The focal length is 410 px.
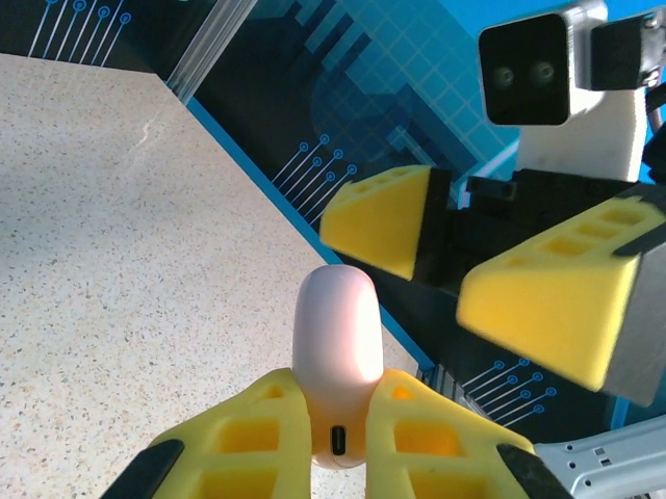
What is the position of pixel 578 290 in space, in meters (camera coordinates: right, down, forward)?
(0.058, 0.010, 0.095)

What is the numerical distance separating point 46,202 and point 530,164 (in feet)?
1.42

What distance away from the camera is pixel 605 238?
10.5 cm

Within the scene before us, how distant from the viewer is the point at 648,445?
1.251ft

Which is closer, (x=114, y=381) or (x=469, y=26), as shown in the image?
(x=114, y=381)

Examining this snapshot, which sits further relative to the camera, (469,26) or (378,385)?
(469,26)

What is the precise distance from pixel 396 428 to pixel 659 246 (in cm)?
7.8

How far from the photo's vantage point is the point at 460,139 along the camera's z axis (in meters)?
0.65

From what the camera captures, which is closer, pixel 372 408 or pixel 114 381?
pixel 372 408

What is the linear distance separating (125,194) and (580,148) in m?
0.47

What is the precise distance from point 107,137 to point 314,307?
0.55m

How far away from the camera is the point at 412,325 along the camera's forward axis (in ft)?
2.53

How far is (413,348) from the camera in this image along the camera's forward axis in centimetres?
76.7

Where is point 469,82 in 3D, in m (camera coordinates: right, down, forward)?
(0.212, -0.257, 0.623)

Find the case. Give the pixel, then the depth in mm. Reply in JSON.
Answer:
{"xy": [335, 344], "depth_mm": 82}

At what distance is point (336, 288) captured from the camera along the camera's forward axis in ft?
0.30

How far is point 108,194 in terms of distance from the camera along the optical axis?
46.4 centimetres

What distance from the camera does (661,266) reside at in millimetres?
97
